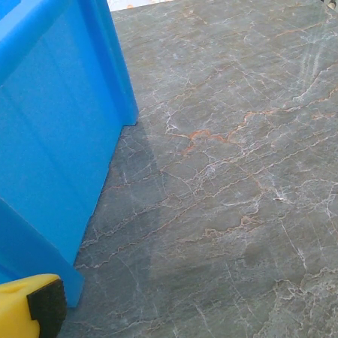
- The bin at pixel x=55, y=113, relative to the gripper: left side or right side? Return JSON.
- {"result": "left"}
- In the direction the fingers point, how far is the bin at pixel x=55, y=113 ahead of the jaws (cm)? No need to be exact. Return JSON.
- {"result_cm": 7}
